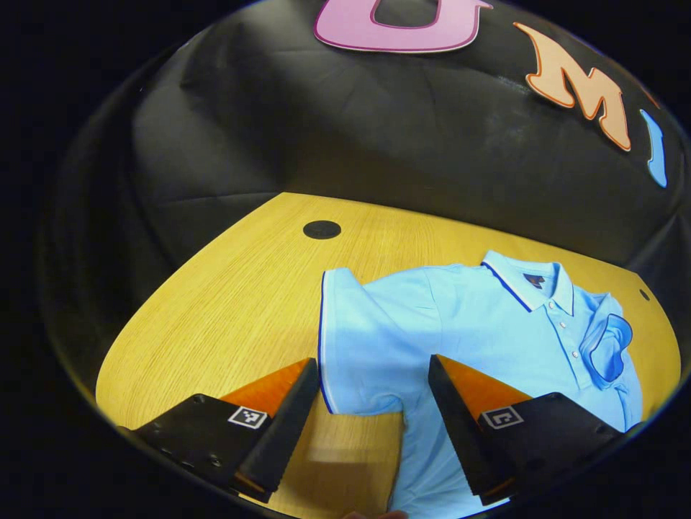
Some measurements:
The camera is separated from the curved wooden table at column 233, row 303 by 19.3 cm.
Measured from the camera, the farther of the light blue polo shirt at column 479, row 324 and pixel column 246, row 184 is pixel column 246, row 184.
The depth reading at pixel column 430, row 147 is 29.6 cm.
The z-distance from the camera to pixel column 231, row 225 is 43.5 cm.
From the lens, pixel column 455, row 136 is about 27.4 cm away.
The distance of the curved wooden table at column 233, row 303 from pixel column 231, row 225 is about 30.3 cm.
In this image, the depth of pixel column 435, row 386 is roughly 11.5 cm.
